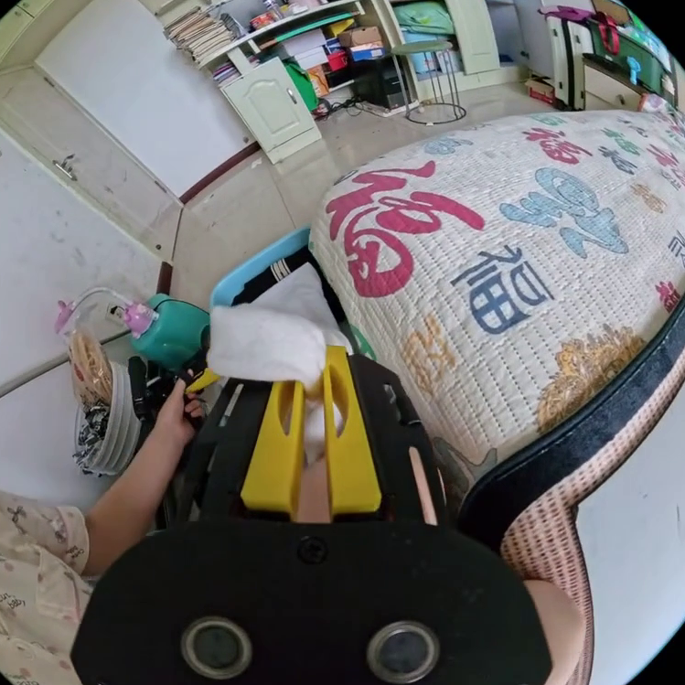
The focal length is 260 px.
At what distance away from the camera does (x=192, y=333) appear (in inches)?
42.60

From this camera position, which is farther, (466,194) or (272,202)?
(272,202)

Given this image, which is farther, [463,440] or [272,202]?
[272,202]

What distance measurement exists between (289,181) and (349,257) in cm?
162.5

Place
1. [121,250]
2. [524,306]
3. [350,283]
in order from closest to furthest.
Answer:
[524,306]
[350,283]
[121,250]

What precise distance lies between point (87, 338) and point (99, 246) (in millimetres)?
962

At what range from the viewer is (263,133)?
1568 mm

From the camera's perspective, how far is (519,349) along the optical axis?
0.216m

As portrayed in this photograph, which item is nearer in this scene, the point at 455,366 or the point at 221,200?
the point at 455,366

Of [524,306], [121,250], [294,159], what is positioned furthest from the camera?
[294,159]

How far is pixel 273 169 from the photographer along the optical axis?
5.829 ft

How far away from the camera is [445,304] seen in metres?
0.269

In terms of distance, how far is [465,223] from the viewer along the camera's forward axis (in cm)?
28.0

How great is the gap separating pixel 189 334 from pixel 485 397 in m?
1.204

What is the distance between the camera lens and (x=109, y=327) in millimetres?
989

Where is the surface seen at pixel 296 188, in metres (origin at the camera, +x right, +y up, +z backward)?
(-0.280, 1.014, -1.514)

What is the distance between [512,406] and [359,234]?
0.941 ft

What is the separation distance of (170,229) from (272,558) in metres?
2.638

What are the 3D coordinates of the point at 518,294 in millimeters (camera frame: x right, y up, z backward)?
(180, 50, -230)

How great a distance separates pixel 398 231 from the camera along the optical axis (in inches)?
12.42

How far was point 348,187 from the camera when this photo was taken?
385 millimetres

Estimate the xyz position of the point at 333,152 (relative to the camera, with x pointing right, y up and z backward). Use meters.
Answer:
(-0.035, 1.374, -1.585)

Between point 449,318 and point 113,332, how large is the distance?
4.929 feet
